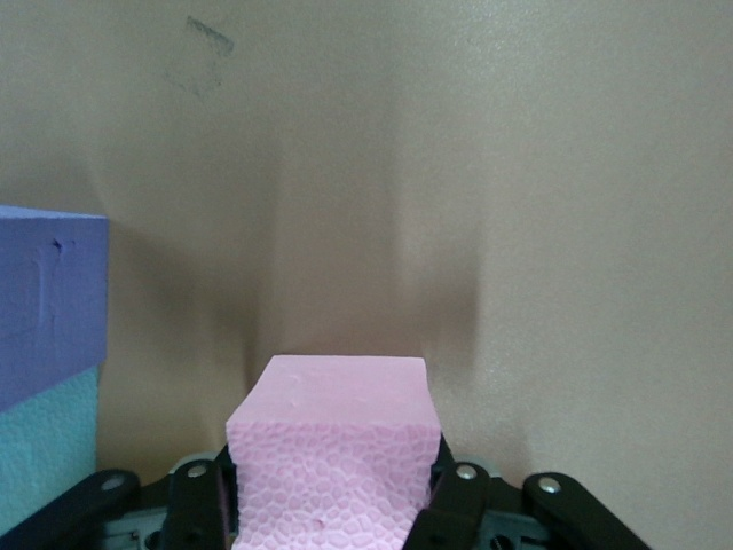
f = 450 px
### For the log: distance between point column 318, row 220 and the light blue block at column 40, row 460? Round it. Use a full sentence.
The Euclidean distance from point column 318, row 220 to the light blue block at column 40, row 460 measures 13 centimetres.

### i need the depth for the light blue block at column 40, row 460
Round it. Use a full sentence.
The distance from the camera to the light blue block at column 40, row 460 is 16 centimetres.

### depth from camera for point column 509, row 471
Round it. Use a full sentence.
From the viewpoint of this photo, point column 509, row 471 is 18 centimetres away.

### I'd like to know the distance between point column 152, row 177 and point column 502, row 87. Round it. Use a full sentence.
As the crow flies, point column 152, row 177 to point column 502, row 87 is 14 centimetres.

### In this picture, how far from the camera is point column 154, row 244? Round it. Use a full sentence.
Point column 154, row 244 is at a depth of 18 centimetres.

